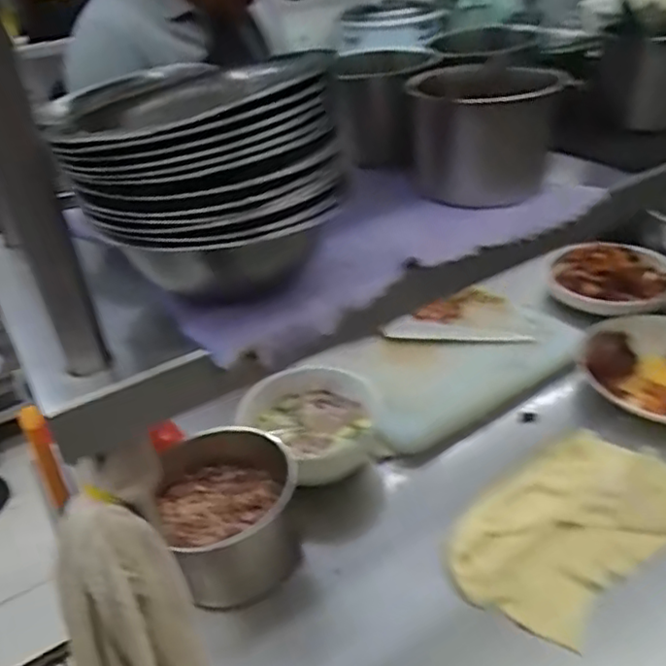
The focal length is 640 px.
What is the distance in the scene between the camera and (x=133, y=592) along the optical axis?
1.352 ft

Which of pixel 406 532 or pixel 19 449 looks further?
pixel 19 449

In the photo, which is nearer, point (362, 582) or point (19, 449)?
point (362, 582)

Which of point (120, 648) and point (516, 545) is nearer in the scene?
point (120, 648)

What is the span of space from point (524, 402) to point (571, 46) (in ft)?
1.619

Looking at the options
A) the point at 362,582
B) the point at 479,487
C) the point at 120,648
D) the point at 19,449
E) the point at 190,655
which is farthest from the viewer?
the point at 19,449

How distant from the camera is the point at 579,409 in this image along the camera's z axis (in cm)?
92.9

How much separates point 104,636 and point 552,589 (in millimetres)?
469

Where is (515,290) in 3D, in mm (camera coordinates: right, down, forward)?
(362, -84, 1265)

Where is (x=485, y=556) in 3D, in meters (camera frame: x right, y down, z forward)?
(0.172, 0.251, 0.714)

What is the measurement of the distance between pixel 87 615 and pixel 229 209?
0.939 ft

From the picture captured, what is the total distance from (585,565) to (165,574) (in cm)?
48.0

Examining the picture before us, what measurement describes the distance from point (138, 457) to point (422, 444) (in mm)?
562

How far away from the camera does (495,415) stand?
959 mm

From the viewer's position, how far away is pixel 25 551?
1.731m

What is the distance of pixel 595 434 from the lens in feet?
2.892

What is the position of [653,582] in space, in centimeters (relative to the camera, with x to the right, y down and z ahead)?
(34.9, 27.2, 69.1)

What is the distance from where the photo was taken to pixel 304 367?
949 millimetres

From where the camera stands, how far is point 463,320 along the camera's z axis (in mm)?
1117

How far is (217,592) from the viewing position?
0.678 m

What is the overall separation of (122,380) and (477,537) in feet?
1.686

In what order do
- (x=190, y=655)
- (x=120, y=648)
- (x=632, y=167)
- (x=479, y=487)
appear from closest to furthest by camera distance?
(x=120, y=648)
(x=190, y=655)
(x=632, y=167)
(x=479, y=487)

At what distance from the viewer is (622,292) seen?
3.880 feet
